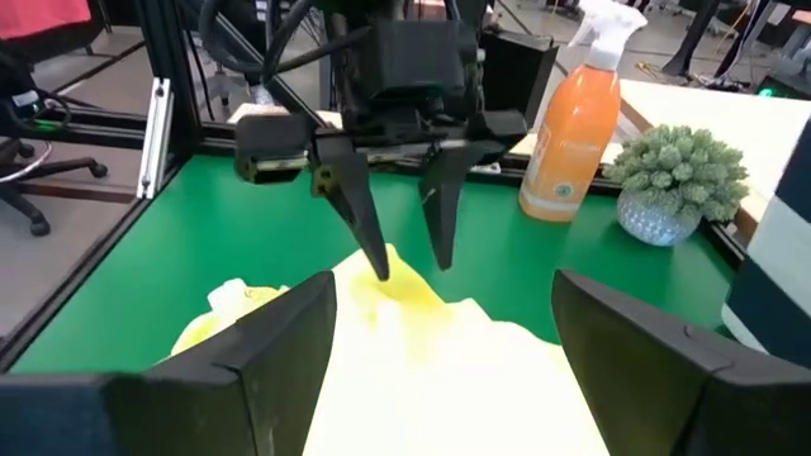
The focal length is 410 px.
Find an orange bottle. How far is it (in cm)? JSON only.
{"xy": [581, 118], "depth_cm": 46.0}
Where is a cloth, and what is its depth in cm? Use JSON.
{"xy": [38, 20], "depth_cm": 255.1}
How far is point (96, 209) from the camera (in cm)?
167.1
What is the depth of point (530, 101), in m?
2.344
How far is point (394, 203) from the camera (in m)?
0.541
